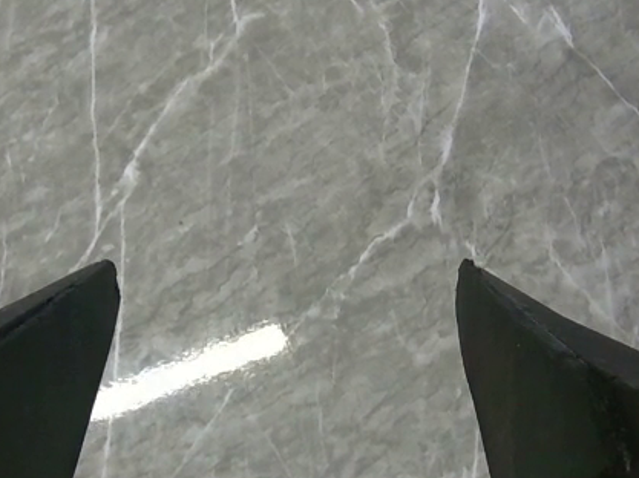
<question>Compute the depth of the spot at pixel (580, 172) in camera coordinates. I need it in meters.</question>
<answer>Maybe 0.368 m.</answer>
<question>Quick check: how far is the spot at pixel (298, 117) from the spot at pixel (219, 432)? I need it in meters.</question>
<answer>Straight line: 0.213 m.</answer>
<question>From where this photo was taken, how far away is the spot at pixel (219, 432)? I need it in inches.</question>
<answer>The depth is 15.2 in.</answer>
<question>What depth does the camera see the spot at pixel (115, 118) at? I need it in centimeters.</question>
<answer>Depth: 44.0 cm.</answer>
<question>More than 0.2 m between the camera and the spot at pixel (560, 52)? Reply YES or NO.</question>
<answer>YES.</answer>
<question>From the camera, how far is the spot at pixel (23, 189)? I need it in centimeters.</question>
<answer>Its depth is about 44.6 cm.</answer>
